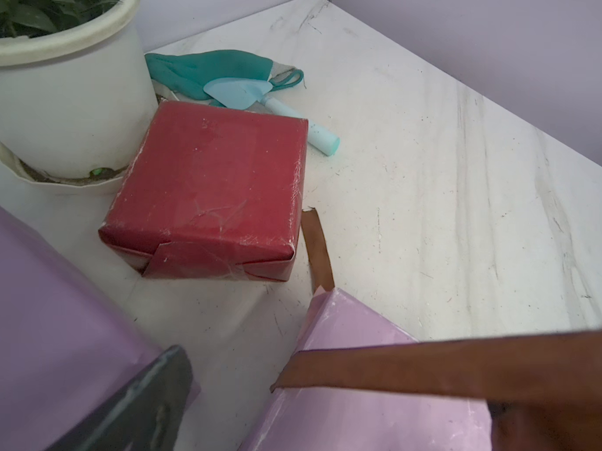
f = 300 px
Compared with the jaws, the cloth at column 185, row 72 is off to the left.
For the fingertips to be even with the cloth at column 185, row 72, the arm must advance 34.9 cm.
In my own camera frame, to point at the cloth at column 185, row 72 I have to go up.
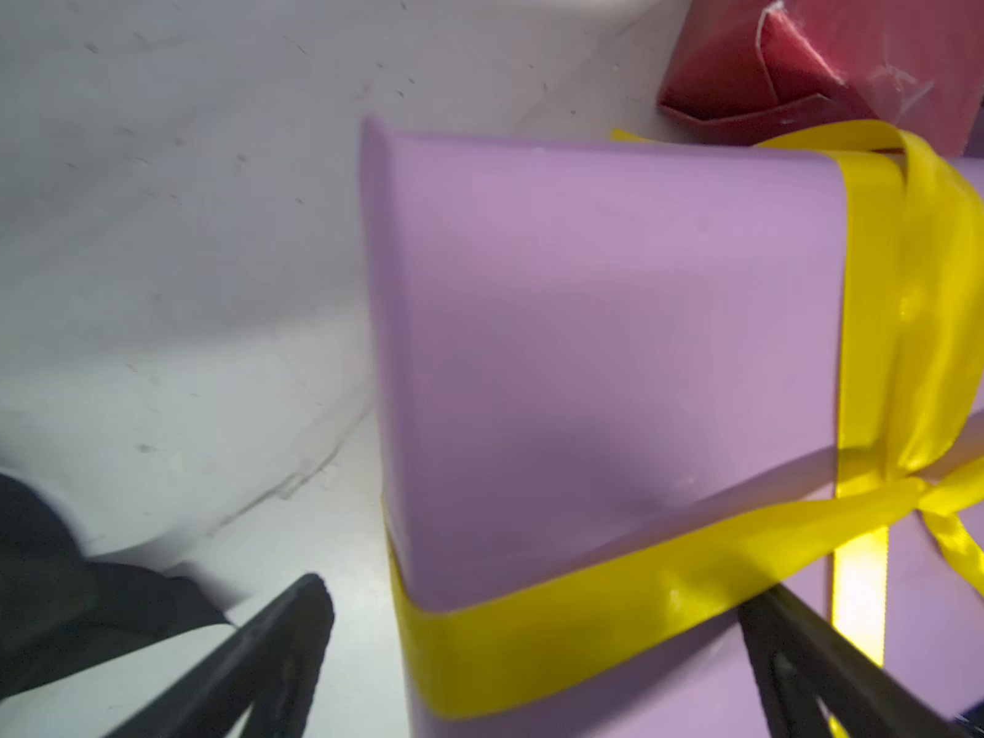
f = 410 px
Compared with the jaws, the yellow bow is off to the right.
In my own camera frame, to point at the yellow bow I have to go up.
